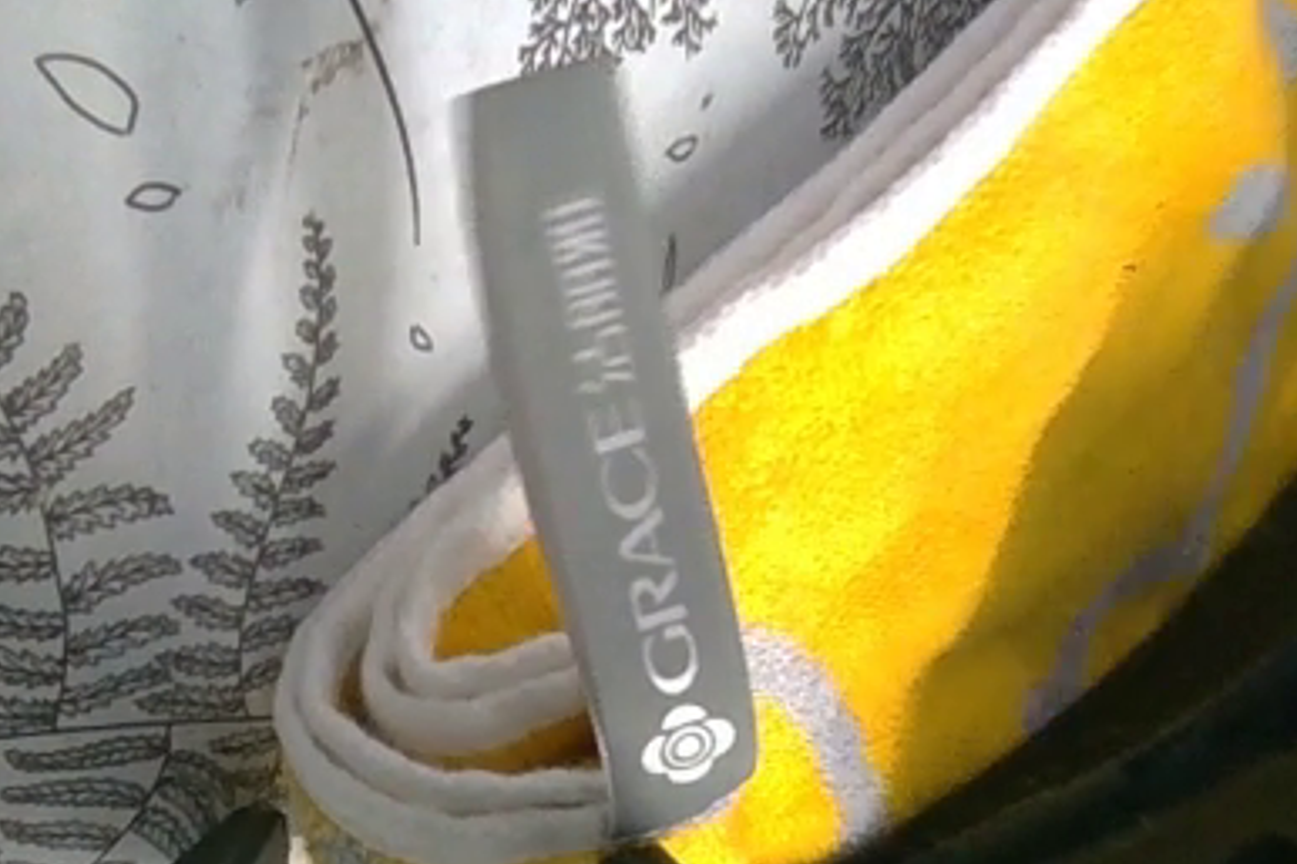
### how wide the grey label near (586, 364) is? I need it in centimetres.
1.3 centimetres

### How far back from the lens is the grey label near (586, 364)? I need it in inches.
4.2 inches

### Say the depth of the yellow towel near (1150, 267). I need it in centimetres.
17.8 centimetres

